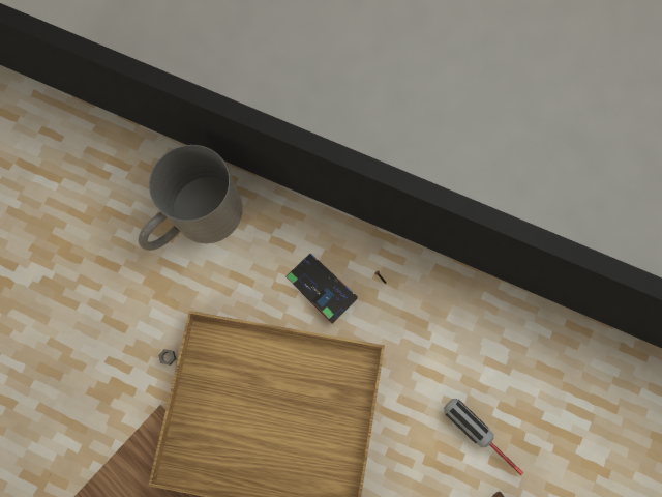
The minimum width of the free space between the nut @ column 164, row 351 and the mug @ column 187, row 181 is 111 millimeters.
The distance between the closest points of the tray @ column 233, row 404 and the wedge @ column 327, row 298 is 16 millimeters.
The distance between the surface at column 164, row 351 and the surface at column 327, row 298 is 191 millimeters.
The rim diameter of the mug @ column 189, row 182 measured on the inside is 82 millimeters.
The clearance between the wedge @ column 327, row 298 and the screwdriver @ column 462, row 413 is 151 millimeters.
